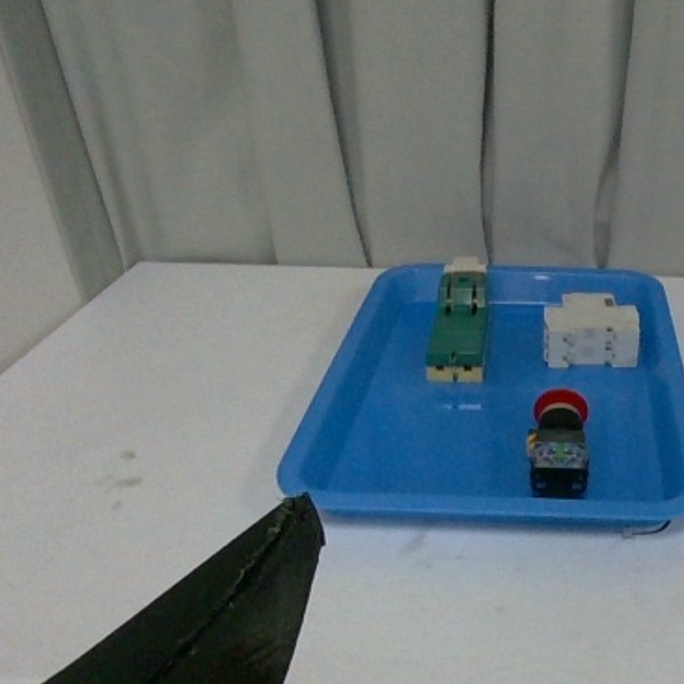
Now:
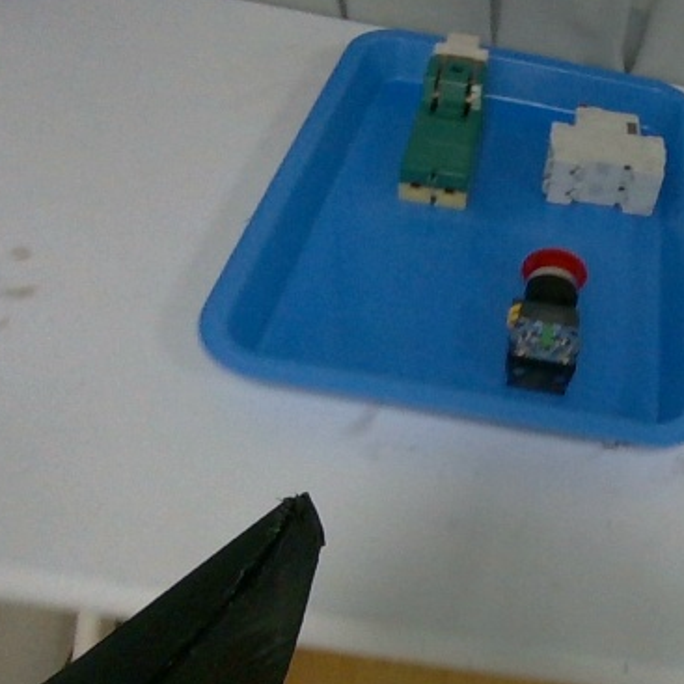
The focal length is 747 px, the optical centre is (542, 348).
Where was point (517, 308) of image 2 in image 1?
[533, 436]
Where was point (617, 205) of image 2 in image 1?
[607, 363]
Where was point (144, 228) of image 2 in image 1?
[224, 426]
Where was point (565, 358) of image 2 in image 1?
[578, 465]
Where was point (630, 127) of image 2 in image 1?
[608, 302]
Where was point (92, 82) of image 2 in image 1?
[178, 334]
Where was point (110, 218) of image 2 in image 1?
[198, 423]
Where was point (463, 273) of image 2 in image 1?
[486, 426]
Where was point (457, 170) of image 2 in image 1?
[472, 349]
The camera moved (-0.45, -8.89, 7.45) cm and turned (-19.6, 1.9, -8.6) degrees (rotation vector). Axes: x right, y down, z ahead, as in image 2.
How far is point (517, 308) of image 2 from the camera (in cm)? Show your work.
Same point in image 1: (533, 436)
Lens distortion: small
Without the rotation = (533, 436) rotated by (19.6, -1.9, 8.6) degrees = (514, 174)
Disparity in y = 174 - 308 = -134 px
Pixels from centre = 174 - 348 = -174 px
Depth = (focal length * move down - pixels from centre * move ahead) / disparity = (747 * (-8.89) - (-174) * 7.45) / (-134) = (-6640.83 - (-1296.3)) / (-134) = -5344.53 / (-134) = 39.9 cm
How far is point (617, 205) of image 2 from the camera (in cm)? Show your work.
Same point in image 1: (607, 363)
Lens distortion: small
Without the rotation = (607, 363) rotated by (19.6, -1.9, 8.6) degrees = (601, 109)
Disparity in y = 109 - 205 = -96 px
Pixels from centre = 109 - 348 = -239 px
Depth = (focal length * move down - pixels from centre * move ahead) / disparity = (747 * (-8.89) - (-239) * 7.45) / (-96) = (-6640.83 - (-1780.55)) / (-96) = -4860.28 / (-96) = 50.6 cm
